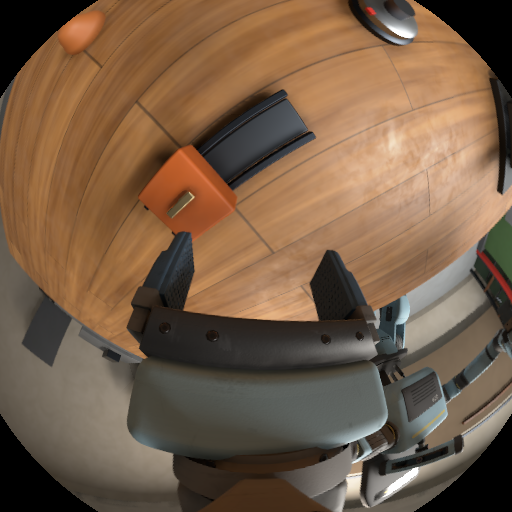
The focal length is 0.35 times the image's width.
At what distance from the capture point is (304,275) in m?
0.35

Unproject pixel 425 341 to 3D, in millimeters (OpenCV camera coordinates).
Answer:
(3044, 1536, 1966)

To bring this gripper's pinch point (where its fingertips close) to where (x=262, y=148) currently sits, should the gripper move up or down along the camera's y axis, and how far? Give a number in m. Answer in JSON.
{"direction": "up", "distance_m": 0.134}

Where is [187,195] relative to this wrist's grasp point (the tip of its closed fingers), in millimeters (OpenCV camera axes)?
(-69, -64, 33)

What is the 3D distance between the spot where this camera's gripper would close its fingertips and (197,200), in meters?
0.10

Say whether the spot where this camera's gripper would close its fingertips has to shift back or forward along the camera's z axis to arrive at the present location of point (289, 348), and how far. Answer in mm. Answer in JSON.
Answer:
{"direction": "back", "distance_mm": 73}

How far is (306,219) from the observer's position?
271 millimetres

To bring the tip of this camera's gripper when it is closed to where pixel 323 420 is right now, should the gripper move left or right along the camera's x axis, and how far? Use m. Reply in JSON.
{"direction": "right", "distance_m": 0.020}

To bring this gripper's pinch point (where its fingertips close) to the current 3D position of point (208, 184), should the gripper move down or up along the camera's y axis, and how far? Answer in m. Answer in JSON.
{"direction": "up", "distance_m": 0.075}

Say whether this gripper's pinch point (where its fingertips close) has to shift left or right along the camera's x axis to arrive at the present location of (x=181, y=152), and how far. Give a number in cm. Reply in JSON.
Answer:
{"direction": "left", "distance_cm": 7.2}

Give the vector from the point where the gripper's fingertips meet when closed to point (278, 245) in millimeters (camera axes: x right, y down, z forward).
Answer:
(37, -21, 173)

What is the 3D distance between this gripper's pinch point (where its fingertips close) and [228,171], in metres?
0.14

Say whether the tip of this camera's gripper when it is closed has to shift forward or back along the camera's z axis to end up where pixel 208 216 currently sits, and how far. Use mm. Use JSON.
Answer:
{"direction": "forward", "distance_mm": 59}

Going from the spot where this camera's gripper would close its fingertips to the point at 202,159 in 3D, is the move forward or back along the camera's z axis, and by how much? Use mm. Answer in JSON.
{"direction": "forward", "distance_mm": 43}

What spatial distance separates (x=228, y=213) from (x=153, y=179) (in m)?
0.09

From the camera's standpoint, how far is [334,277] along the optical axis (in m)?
0.11

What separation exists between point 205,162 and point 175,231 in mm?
88

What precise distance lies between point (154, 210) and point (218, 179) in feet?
0.27

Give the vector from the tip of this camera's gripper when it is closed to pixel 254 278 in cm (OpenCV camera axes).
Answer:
(-0.4, 4.1, 22.6)

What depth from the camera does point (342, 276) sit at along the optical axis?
0.10 m
